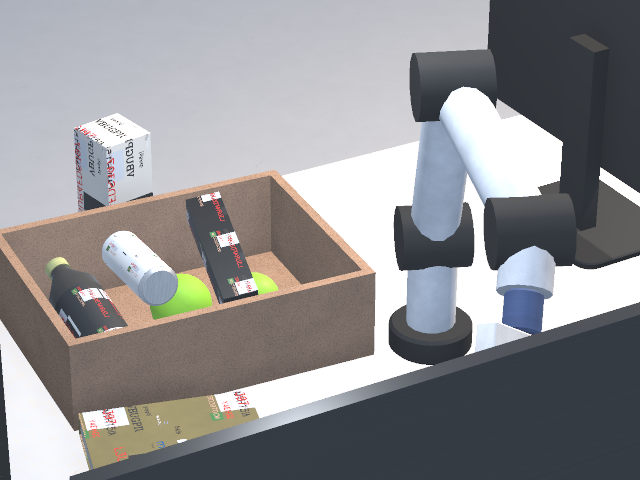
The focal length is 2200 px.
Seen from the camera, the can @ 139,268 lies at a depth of 2.7 m.
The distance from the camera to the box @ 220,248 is 2.8 m.
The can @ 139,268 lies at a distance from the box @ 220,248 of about 0.1 m.
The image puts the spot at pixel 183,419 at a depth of 2.6 m.
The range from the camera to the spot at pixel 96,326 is 2.7 m.
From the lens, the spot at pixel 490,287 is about 2.9 m away.
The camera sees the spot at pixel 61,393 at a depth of 2.6 m.
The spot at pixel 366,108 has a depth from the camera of 5.5 m.
